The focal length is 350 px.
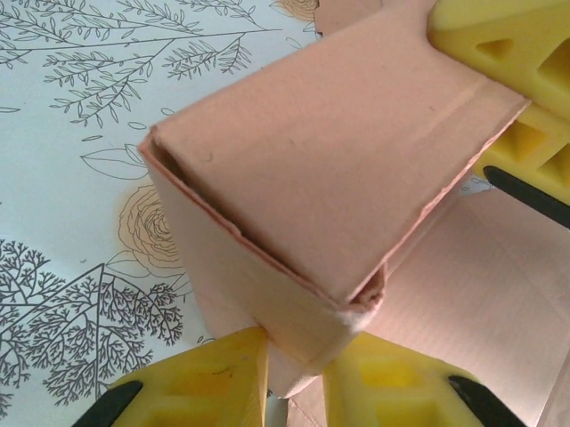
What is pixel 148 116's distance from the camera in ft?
0.512

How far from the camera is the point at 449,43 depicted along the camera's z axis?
71mm

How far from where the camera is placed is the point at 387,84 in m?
0.066

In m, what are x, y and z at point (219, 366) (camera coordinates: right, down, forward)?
(-0.014, 0.031, 0.071)

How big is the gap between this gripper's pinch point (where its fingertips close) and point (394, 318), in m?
0.085

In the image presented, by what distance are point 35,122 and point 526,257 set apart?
0.263m

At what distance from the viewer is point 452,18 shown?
0.071 metres

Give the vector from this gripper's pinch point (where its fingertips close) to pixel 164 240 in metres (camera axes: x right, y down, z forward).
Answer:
(-0.052, -0.024, 0.046)

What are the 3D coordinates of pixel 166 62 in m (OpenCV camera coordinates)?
(-0.060, -0.074, 0.169)

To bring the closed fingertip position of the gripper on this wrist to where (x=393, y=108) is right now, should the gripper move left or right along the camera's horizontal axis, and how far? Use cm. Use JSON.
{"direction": "right", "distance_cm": 1.7}

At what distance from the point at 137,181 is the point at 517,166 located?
13.3cm

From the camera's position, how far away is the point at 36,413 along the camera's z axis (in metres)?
0.109

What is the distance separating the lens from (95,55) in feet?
0.518

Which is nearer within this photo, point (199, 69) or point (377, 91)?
point (377, 91)

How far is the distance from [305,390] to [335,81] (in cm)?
12.1

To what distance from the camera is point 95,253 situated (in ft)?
0.426

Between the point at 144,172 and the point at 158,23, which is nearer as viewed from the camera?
the point at 144,172

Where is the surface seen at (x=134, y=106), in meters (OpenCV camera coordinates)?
(-0.069, -0.049, 0.156)

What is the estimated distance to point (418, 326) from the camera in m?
0.165

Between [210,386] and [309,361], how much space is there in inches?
0.84

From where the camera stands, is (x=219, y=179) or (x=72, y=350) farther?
(x=72, y=350)

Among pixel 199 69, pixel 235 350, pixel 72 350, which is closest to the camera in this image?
pixel 235 350

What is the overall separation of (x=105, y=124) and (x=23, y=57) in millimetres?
44

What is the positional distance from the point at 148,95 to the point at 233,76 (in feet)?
0.147

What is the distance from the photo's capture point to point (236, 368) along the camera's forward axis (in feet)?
0.225

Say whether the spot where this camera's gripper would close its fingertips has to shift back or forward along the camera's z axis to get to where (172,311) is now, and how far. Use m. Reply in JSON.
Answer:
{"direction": "forward", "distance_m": 0.038}

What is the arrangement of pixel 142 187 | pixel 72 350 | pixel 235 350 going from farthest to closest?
pixel 142 187 → pixel 72 350 → pixel 235 350
